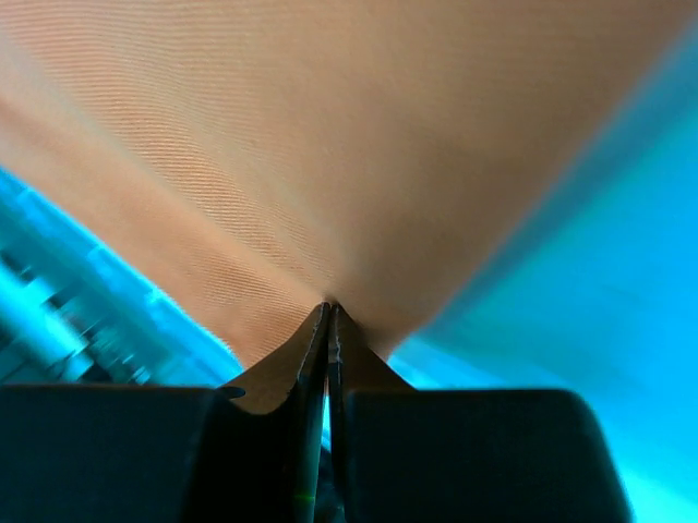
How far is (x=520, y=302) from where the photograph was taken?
0.337ft

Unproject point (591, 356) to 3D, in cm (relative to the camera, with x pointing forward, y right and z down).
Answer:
(10.1, 5.8, 2.1)

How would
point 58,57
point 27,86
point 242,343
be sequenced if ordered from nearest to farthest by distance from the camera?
point 58,57 < point 27,86 < point 242,343

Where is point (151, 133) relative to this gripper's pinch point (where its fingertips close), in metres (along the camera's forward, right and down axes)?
(0.003, -0.065, -0.065)

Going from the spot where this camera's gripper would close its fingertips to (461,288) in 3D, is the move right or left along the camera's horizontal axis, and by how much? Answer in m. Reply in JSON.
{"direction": "right", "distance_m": 0.036}

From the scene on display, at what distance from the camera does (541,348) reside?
0.356 ft

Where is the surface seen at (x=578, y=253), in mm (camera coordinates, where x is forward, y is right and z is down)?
(85, 46, -3)

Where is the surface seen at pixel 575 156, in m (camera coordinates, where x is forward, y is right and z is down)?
(0.074, 0.039, -0.019)

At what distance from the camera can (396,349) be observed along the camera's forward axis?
15.3 cm

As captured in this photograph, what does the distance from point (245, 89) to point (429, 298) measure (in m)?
0.075

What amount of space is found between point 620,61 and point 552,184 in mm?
23

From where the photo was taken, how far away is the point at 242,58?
0.339 feet

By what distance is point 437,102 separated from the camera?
8.2 cm

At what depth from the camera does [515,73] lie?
71 mm

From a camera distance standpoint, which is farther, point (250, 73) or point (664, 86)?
point (250, 73)

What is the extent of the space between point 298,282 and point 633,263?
11.2 centimetres

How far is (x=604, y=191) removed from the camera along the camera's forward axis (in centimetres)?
7.5

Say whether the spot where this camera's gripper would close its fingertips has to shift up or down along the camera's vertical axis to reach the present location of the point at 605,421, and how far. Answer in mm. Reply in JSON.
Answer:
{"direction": "down", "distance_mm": 24}

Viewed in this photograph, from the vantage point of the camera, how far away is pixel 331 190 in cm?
11.7

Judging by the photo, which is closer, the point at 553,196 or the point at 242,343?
the point at 553,196

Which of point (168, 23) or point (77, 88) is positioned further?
point (77, 88)

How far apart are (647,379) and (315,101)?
0.323ft

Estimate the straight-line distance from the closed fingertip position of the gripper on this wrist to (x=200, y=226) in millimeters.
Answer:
73

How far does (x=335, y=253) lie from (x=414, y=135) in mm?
55

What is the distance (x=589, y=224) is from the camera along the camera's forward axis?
8.0 centimetres

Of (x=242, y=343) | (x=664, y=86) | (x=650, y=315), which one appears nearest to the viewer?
(x=664, y=86)

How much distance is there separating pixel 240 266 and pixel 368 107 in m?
0.110
